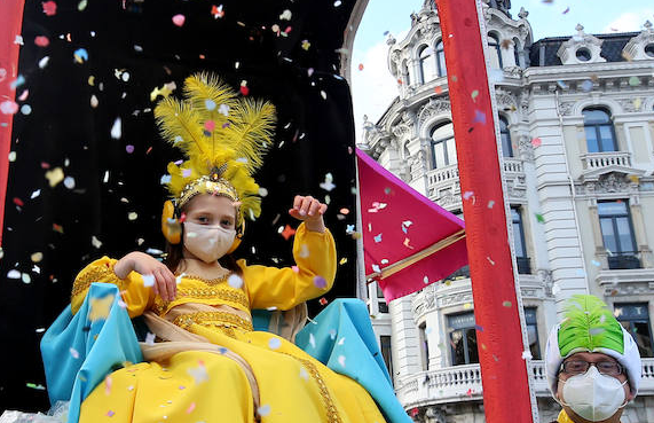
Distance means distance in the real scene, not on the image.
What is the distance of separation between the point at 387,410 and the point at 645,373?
20044 mm

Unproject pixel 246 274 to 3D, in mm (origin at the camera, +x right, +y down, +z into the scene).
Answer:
(-405, 312, 3905)

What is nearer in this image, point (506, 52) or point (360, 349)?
point (360, 349)

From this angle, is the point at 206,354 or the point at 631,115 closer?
the point at 206,354

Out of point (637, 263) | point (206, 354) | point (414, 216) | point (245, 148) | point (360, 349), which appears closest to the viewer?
point (206, 354)

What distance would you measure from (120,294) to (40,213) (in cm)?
118

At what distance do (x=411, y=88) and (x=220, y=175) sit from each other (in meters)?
19.3

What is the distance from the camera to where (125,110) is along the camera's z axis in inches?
177

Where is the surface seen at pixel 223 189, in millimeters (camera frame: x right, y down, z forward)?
(-508, -104, 3832)

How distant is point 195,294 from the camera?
3560mm

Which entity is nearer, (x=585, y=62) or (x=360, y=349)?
(x=360, y=349)

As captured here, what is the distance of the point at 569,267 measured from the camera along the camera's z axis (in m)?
21.8

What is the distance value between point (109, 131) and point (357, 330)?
1.89 m

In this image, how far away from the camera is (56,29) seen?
4315mm

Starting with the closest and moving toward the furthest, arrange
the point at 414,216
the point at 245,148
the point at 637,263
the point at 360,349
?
the point at 360,349
the point at 245,148
the point at 414,216
the point at 637,263

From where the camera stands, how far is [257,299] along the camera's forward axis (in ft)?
12.7

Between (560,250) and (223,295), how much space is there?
19.5m

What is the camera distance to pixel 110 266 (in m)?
3.24

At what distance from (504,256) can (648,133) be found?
21.8 m

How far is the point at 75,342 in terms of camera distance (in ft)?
10.2

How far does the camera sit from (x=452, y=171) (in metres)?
21.1

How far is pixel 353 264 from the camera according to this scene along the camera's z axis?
182 inches

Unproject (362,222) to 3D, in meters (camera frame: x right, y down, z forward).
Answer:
(0.20, 0.08, 5.23)
